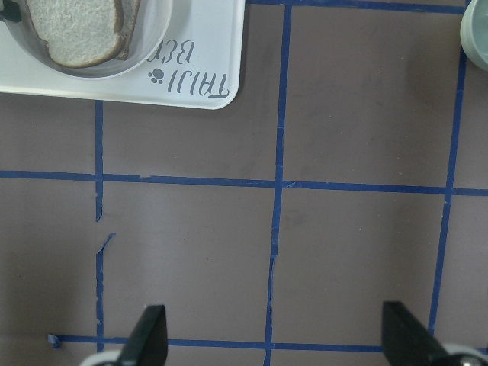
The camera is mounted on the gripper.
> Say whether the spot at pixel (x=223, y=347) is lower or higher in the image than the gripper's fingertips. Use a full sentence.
The spot at pixel (x=223, y=347) is lower in the image.
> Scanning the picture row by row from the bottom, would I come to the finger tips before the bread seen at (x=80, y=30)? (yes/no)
Yes.
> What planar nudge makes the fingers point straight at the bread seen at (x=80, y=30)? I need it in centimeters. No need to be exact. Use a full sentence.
The lateral and vertical move bringing the gripper in line with the bread seen at (x=80, y=30) is 21 cm to the left and 21 cm up.
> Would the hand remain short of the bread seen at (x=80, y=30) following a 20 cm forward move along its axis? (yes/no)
Yes
